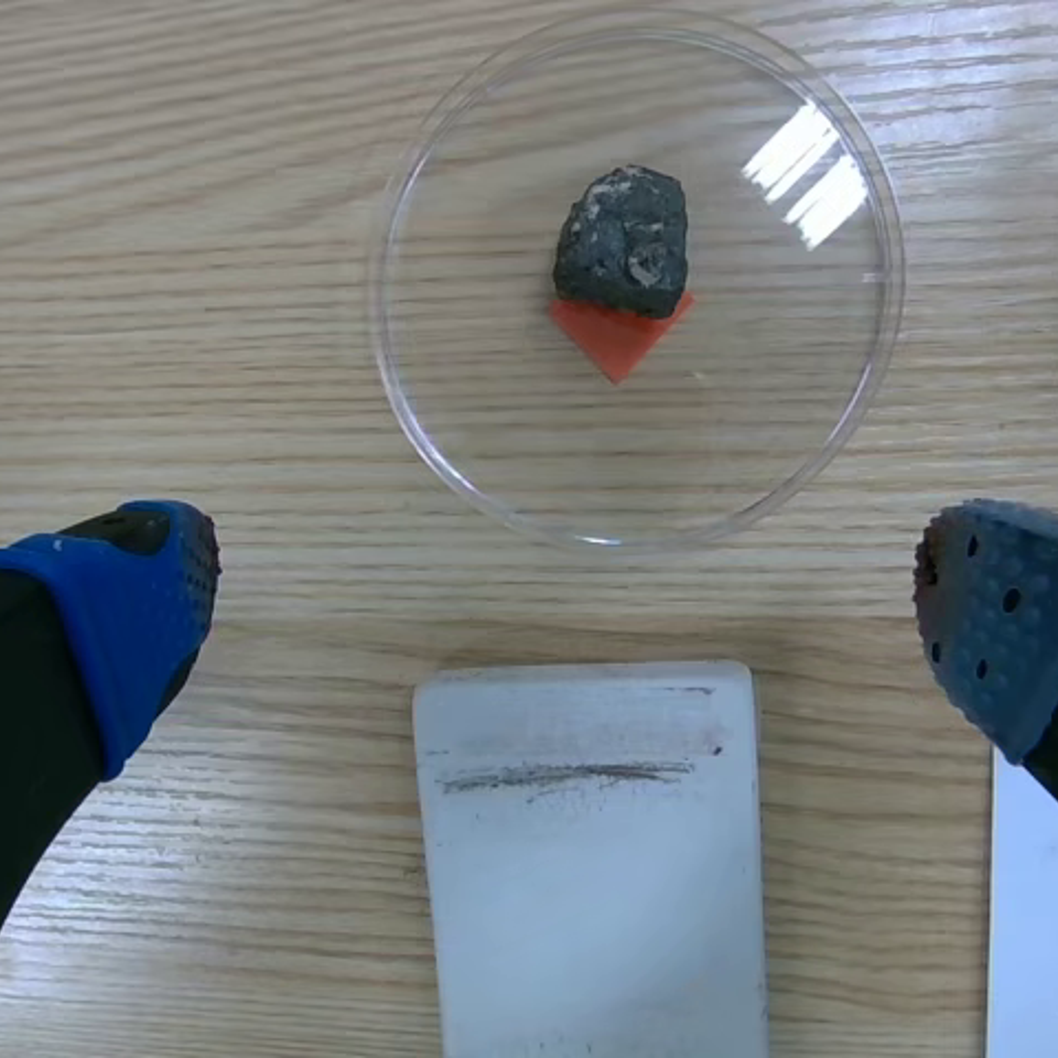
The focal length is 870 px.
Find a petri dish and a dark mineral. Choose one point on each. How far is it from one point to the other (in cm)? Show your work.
Petri dish: pixel (666, 461), depth ≈ 16.1 cm
Dark mineral: pixel (622, 252), depth ≈ 14.3 cm
Difference across the image ≈ 3.5 cm
Depth difference = 16.1 − 14.3 = 1.8 cm
Total distance = √(difference across the image² + depth difference²) = √(3.5² + 1.8²) = 3.9 cm
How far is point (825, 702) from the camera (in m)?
0.16
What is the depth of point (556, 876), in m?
0.16
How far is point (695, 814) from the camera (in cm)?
15.3
